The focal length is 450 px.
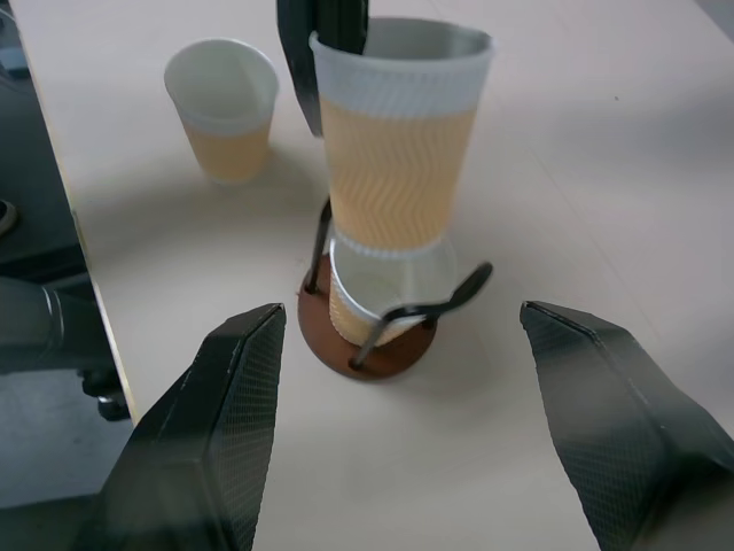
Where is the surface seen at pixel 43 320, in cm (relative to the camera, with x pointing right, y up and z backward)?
(-33.5, -4.5, -47.0)

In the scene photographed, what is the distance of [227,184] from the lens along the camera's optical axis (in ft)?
1.169

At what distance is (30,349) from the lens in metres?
0.454

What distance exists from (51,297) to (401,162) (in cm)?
49.1

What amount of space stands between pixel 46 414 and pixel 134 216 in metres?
0.916

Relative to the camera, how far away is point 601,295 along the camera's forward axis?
0.378 m

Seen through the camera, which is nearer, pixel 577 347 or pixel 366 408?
pixel 577 347

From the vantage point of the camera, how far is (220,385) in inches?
2.63

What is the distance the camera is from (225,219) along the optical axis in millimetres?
344

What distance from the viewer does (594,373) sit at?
0.073 metres

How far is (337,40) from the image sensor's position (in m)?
0.165

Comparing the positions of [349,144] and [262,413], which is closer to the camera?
[262,413]

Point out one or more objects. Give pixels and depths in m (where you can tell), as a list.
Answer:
- paper cup (396, 161): 0.162 m
- wire cup holder (369, 346)

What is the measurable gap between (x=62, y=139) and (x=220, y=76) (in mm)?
139

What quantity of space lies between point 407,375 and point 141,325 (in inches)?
7.31

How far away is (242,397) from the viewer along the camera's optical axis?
0.071 metres

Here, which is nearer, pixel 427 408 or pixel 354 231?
pixel 354 231

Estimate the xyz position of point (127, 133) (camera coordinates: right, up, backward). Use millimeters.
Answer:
(-188, 116, -360)
